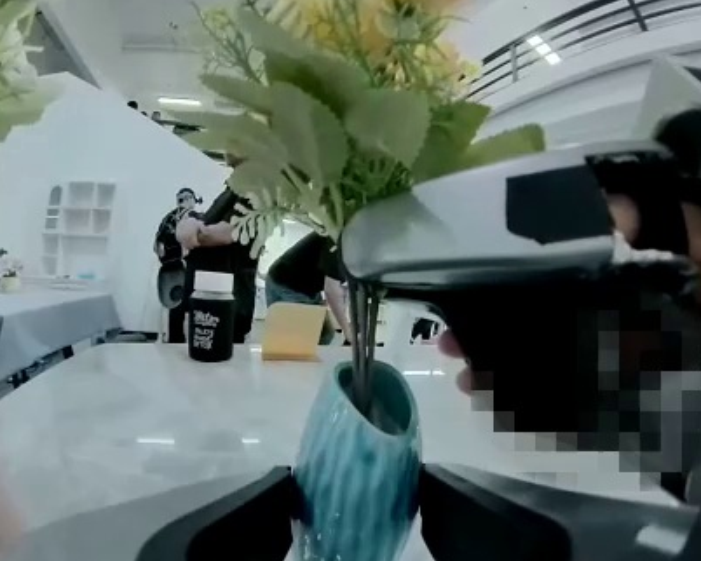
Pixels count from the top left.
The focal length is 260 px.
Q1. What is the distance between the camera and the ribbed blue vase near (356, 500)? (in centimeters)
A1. Around 5.1 centimeters

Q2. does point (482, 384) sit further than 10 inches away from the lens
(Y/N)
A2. N

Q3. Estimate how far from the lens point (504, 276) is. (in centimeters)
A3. Around 7.8 centimeters

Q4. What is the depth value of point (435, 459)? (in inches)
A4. Around 8.5 inches

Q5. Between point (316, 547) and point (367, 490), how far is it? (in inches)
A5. Around 1.0 inches

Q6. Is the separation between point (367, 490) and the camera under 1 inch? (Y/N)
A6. N

